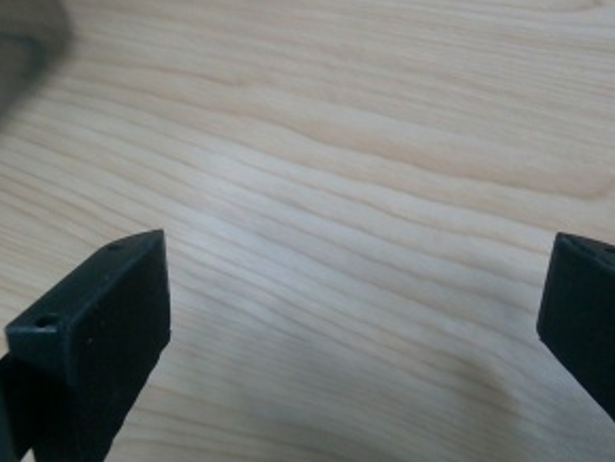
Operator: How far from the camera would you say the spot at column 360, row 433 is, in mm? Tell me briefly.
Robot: Looks like 107 mm.
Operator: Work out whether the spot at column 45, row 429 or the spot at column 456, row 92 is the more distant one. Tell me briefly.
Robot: The spot at column 456, row 92 is the more distant one.
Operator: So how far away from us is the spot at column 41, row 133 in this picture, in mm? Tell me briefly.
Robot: It's roughly 172 mm from the lens.
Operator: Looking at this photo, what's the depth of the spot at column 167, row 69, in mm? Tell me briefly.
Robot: Close to 188 mm.
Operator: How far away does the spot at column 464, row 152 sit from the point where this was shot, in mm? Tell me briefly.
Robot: About 152 mm.
